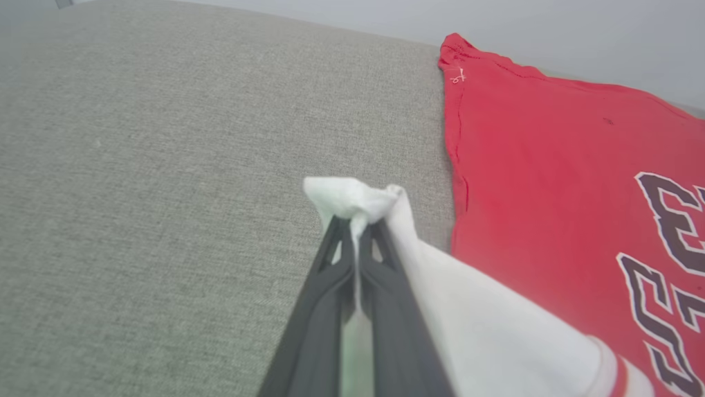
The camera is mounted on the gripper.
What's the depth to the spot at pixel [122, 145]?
190 mm
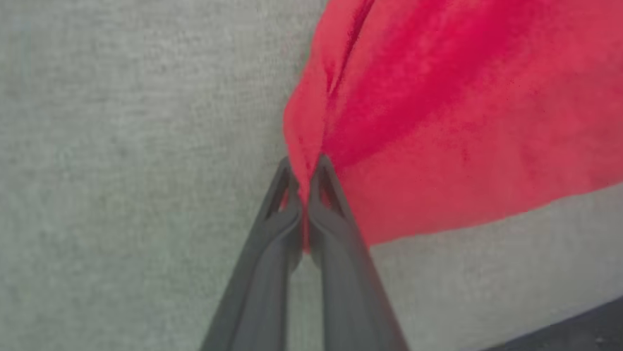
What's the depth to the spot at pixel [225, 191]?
133 mm
